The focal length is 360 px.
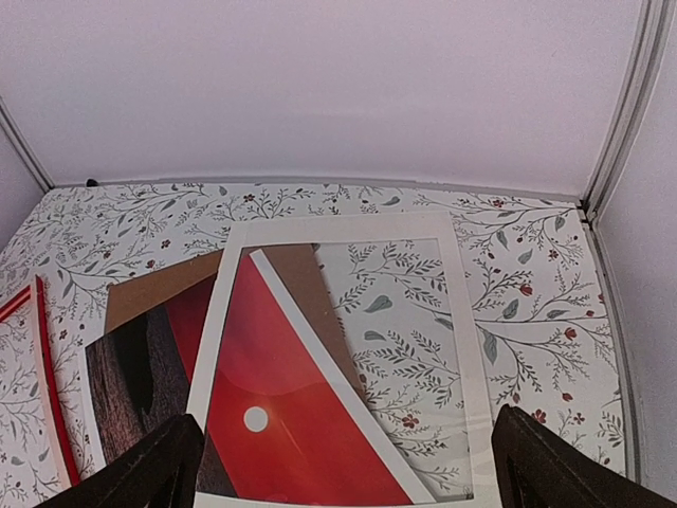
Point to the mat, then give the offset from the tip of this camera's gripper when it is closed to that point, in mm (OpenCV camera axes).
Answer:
[339, 225], offset (-4, -87, 384)

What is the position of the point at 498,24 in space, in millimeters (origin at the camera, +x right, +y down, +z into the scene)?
(184, -264, 334)

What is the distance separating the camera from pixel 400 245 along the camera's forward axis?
0.443 meters

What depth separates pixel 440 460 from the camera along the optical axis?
277mm

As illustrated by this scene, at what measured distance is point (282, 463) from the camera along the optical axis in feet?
0.946

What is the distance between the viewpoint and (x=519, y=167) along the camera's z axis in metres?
0.476

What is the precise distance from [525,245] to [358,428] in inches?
11.89

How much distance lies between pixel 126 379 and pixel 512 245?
502 mm

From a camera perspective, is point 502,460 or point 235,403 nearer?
point 502,460

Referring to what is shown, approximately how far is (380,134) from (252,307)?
290 millimetres

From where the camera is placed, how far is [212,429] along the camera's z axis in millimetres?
314

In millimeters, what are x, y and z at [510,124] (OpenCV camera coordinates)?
(228, -172, 429)

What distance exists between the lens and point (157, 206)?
559 mm

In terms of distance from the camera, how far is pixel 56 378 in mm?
361

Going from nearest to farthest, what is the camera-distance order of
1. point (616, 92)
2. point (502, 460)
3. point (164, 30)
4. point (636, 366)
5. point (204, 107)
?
point (502, 460) < point (636, 366) < point (616, 92) < point (164, 30) < point (204, 107)

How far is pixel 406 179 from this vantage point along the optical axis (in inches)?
21.15

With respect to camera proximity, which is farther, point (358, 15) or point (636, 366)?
point (358, 15)

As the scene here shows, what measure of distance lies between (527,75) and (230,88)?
1.326ft
